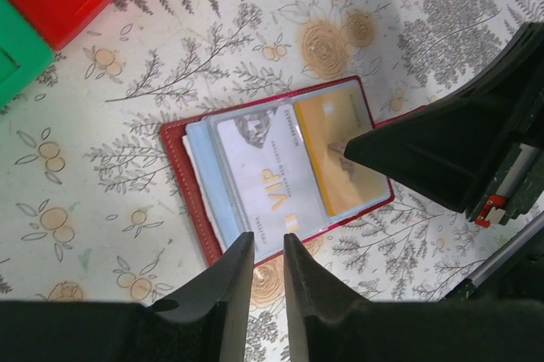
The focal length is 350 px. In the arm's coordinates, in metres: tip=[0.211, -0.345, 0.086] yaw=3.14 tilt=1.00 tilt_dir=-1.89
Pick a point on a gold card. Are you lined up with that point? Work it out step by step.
Gold card: at (332, 114)
Spot straight below the gripper: (221, 232)
Offset right in the picture ≈ 0.083 m
Offset up in the picture ≈ 0.083 m
Picture right, in the arm's axes = (cos(yaw), sin(yaw)) = (cos(3.14), sin(3.14)) = (-1.000, 0.002)
Picture up, in the arm's axes = (-sin(yaw), cos(yaw)) = (-0.002, -1.000)
Move = offset right × picture right + offset up × picture up = 0.083 × (-1.000, 0.002) + 0.083 × (-0.002, -1.000) = (-0.083, -0.083) m
Goal = tip + move = (0.211, -0.345) + (-0.083, -0.083) = (0.128, -0.428) m
Distance to move = √((-0.083)² + (-0.083)²) = 0.117 m
Lined up (within 0.02 m)? 0.117 ≥ 0.02, so no
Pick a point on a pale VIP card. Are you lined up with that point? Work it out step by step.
Pale VIP card: at (261, 140)
Spot straight below the gripper: (221, 232)
Offset right in the picture ≈ 0.025 m
Offset up in the picture ≈ 0.058 m
Picture right, in the arm's axes = (cos(yaw), sin(yaw)) = (cos(3.14), sin(3.14)) = (-1.000, 0.002)
Picture up, in the arm's axes = (-sin(yaw), cos(yaw)) = (-0.002, -1.000)
Move = offset right × picture right + offset up × picture up = 0.025 × (-1.000, 0.002) + 0.058 × (-0.002, -1.000) = (-0.025, -0.058) m
Goal = tip + move = (0.211, -0.345) + (-0.025, -0.058) = (0.186, -0.403) m
Distance to move = √((-0.025)² + (-0.058)²) = 0.063 m
Lined up (within 0.02 m)? 0.063 ≥ 0.02, so no
